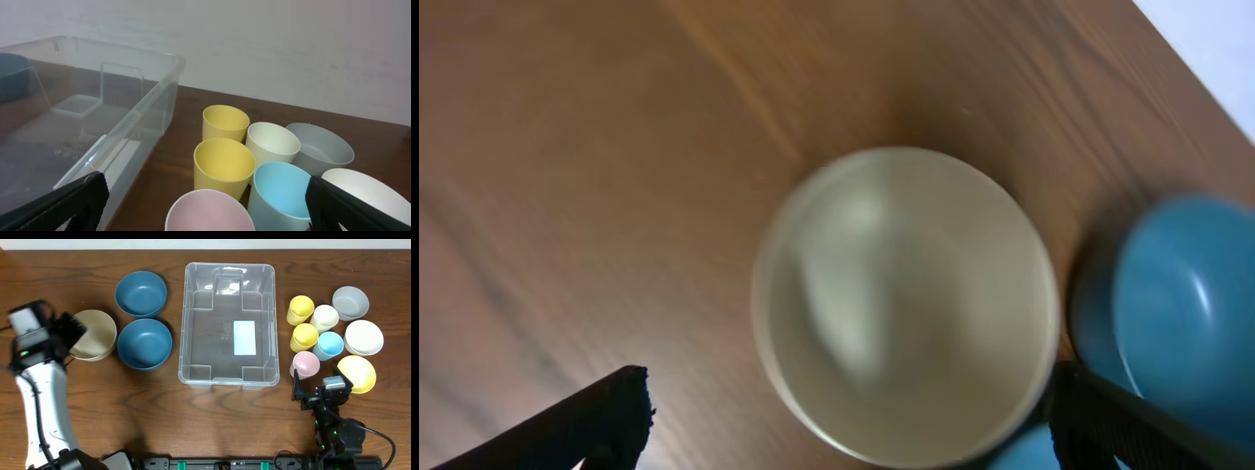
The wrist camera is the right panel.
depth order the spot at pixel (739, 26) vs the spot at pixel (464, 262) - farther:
spot at pixel (739, 26)
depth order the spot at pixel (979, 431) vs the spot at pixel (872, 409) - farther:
spot at pixel (872, 409)
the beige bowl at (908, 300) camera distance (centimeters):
29
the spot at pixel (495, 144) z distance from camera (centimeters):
25
